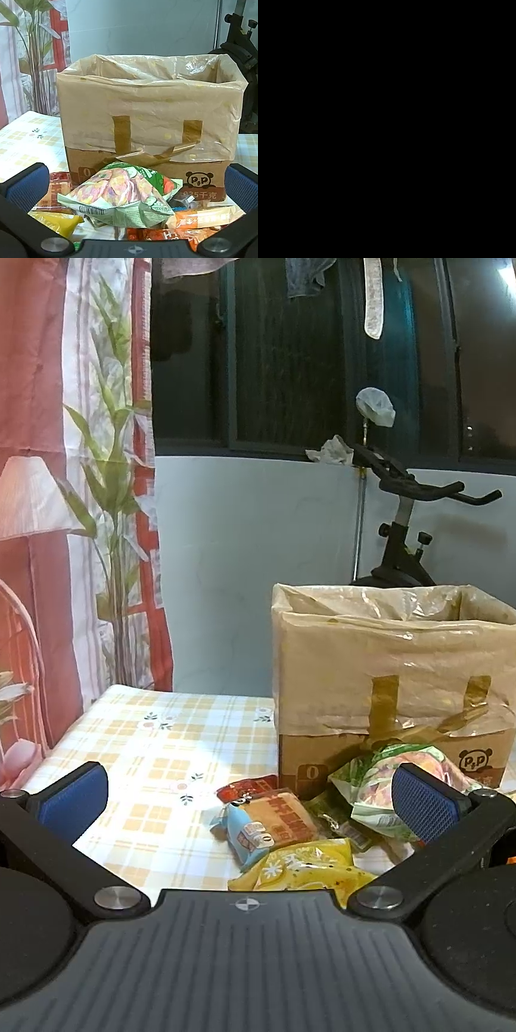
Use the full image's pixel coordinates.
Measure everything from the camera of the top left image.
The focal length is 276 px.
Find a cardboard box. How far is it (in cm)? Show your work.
Location: (149, 120)
Edge pixels: (61, 127), (238, 127)
Apparent size = 238 - 61 = 177 px
Real size ≈ 28.8 cm
Depth = focal length * real size / apparent size = 276 * 28.8 / 177 = 44.9 cm
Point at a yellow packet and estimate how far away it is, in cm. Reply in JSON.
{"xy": [57, 220], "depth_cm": 35.4}
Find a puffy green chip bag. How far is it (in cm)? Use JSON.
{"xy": [123, 197], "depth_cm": 33.2}
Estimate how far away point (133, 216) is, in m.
0.328
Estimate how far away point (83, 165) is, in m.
0.476
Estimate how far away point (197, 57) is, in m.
0.561
